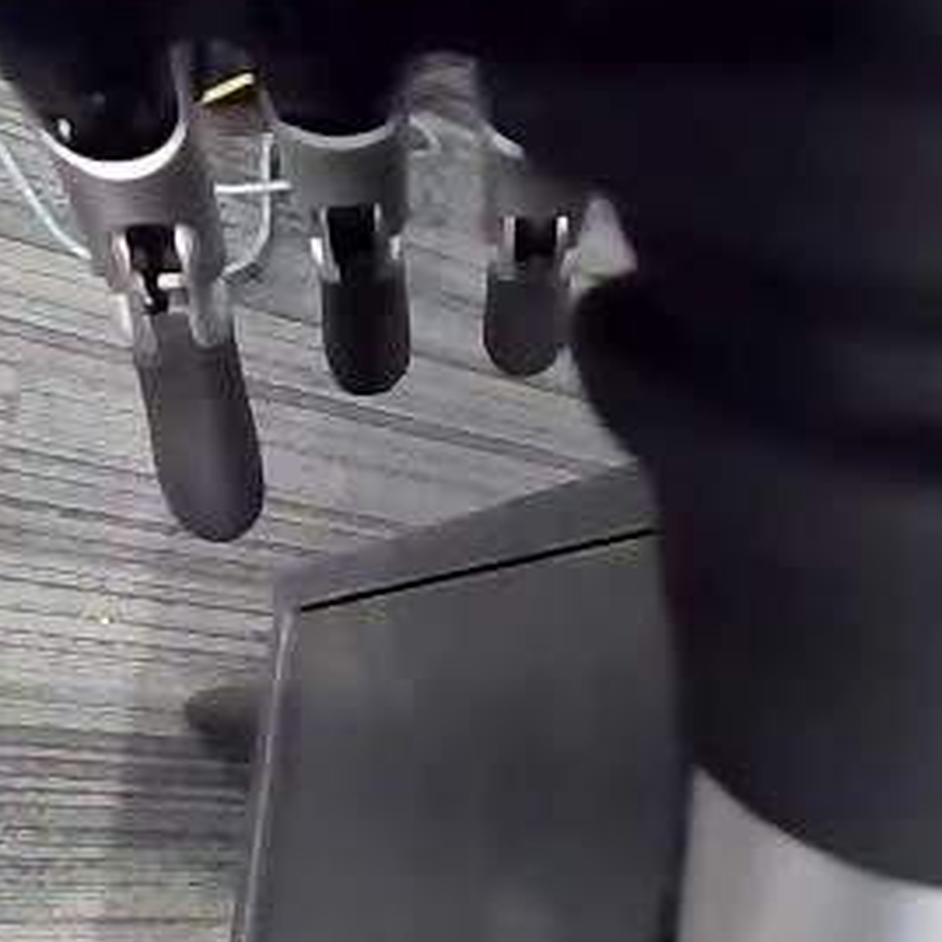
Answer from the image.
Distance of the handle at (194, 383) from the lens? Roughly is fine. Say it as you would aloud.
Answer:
fifteen centimetres
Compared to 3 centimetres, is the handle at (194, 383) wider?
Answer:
no
